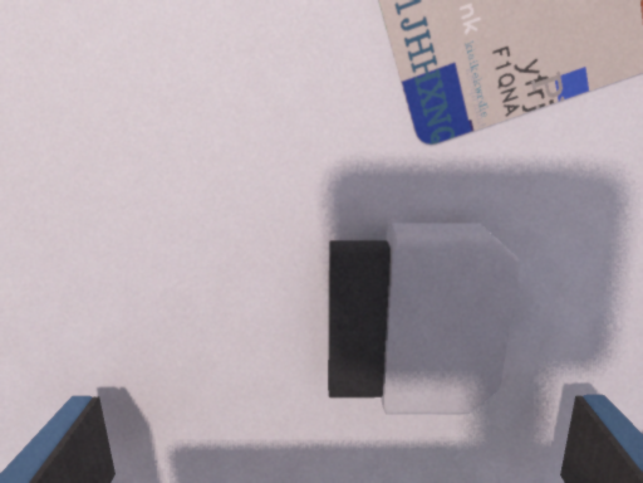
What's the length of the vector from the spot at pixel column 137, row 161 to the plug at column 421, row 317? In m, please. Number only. 0.061
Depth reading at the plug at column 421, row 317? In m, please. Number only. 0.088
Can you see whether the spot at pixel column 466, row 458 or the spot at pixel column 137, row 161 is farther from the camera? spot at pixel column 466, row 458
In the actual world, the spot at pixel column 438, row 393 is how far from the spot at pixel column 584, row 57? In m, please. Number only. 0.067
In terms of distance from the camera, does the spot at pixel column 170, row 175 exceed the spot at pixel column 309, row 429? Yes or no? no
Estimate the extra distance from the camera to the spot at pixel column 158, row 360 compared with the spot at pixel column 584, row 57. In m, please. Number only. 0.022
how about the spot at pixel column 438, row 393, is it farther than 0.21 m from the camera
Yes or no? no
